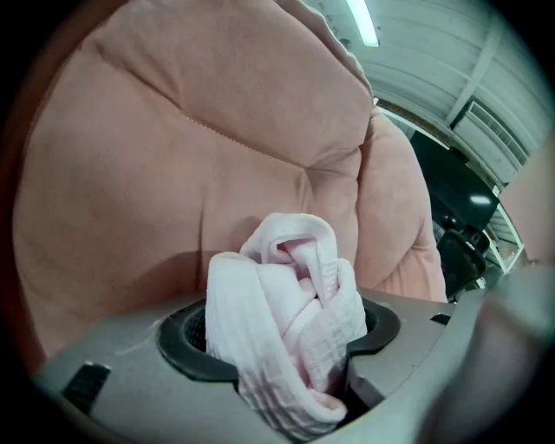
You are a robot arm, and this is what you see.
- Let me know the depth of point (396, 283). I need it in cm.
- 17.0 cm
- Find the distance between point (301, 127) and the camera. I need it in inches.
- 3.8 in
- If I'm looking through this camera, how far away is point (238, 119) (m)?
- 0.070 m
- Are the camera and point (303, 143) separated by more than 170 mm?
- no
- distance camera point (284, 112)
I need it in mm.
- 82 mm
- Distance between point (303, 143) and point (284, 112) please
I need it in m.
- 0.033 m
